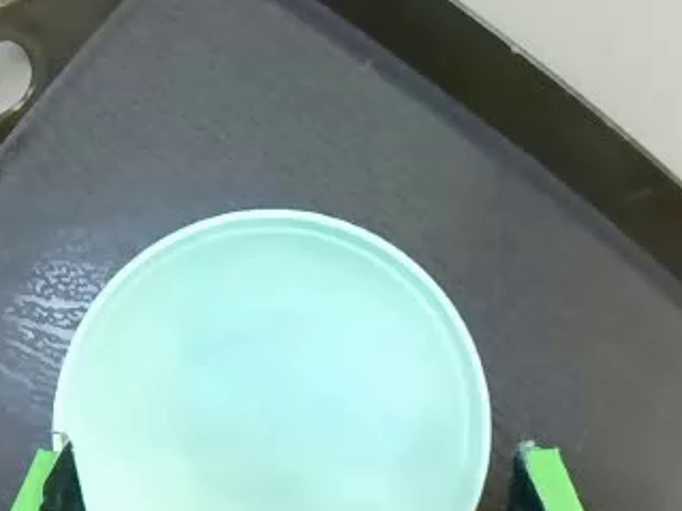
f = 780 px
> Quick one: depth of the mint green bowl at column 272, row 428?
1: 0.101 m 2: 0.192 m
2
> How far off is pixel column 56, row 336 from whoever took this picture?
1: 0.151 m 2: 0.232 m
2
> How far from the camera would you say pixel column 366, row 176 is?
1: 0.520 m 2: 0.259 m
2
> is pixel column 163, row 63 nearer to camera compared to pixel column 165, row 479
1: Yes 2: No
2
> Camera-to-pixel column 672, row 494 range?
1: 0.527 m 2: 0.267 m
2
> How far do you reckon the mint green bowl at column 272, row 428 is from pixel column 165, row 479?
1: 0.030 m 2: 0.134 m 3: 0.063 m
1
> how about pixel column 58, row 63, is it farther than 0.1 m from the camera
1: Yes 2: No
1
